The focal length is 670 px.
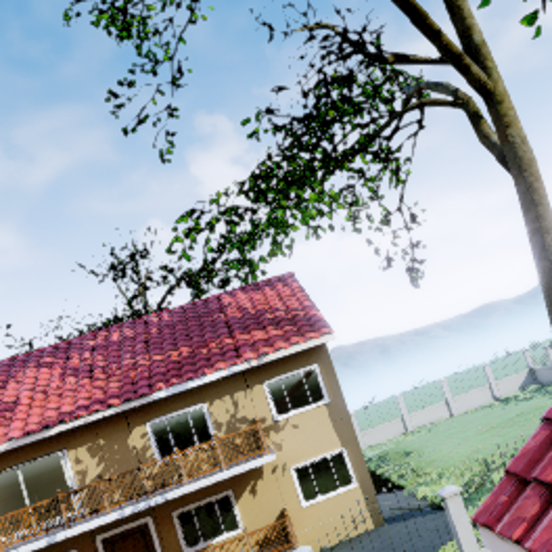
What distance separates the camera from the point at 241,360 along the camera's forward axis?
905 inches

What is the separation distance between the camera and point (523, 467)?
5.27 m

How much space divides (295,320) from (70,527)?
965cm

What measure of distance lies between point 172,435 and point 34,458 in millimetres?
4233

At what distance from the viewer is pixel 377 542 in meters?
20.9

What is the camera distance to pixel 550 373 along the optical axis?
1588 inches

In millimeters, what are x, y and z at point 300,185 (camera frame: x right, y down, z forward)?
(965, -3106, 22926)

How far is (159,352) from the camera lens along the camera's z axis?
82.3 feet

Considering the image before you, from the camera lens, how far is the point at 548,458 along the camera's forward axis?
4889 millimetres

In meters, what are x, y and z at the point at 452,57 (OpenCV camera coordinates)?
(5.36, -6.53, 19.33)

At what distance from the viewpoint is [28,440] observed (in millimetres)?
22189

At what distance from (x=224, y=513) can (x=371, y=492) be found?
4936mm

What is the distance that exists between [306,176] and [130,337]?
977cm

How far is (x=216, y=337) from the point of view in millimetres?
25114

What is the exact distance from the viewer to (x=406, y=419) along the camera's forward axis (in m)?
41.8

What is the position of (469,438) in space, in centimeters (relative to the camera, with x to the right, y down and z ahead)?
(956, 791, 3168)
